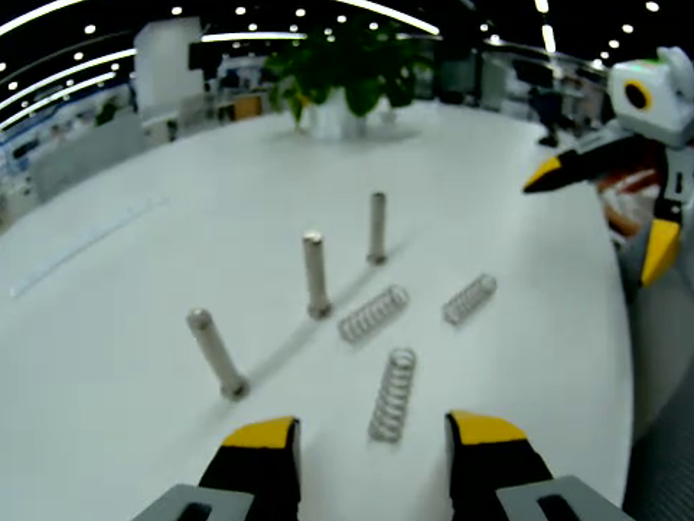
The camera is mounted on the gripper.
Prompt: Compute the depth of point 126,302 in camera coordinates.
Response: 8.5 inches.

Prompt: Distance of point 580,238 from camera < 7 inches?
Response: No.

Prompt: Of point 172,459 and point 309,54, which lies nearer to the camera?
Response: Point 172,459.

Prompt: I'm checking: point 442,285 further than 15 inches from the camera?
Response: No.

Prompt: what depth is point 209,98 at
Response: 100.8 inches.

